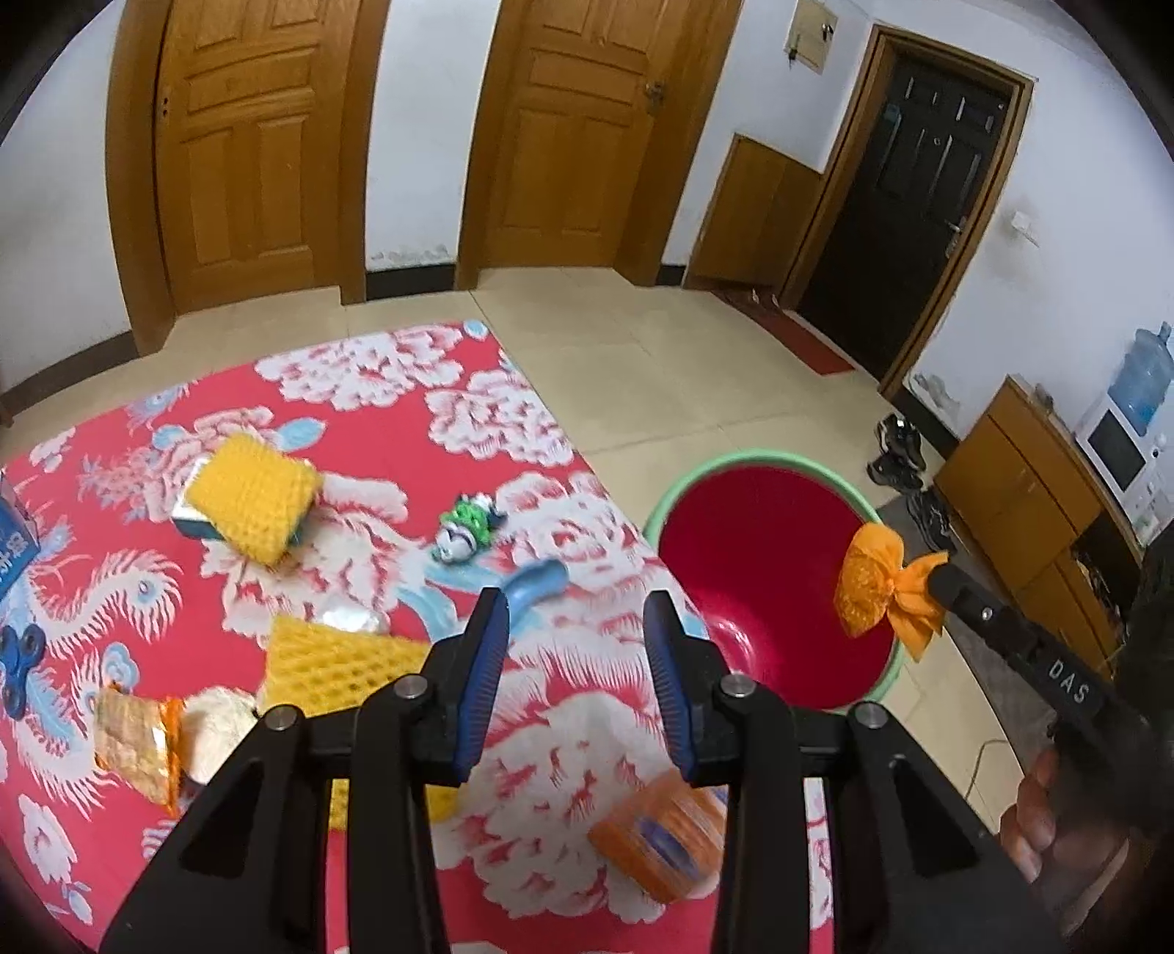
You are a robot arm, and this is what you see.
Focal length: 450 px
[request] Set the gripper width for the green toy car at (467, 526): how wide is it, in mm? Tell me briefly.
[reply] To fit around the green toy car at (467, 526), the fingers should spread 28 millimetres.
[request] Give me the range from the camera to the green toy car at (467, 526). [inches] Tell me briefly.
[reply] Looking through the camera, the green toy car at (467, 526) is about 9.0 inches away.
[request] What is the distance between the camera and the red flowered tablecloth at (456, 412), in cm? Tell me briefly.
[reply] The distance between the lens and the red flowered tablecloth at (456, 412) is 31.6 centimetres.
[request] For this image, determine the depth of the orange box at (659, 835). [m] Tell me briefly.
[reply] Looking through the camera, the orange box at (659, 835) is about 0.130 metres away.
